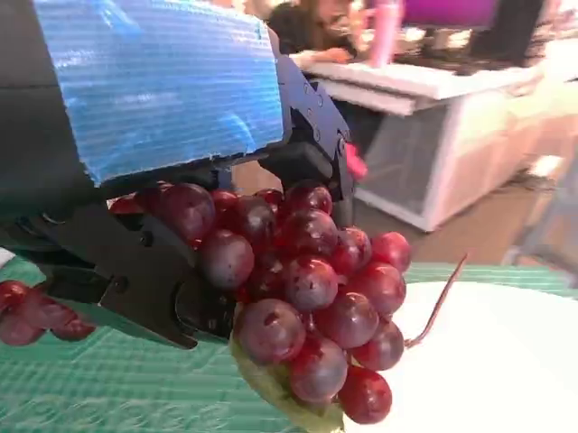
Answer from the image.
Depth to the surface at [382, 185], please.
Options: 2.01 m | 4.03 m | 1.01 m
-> 2.01 m
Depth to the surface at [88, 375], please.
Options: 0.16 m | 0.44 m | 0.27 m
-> 0.27 m
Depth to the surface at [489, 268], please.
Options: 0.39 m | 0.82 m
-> 0.39 m
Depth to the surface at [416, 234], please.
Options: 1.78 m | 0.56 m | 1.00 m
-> 1.78 m
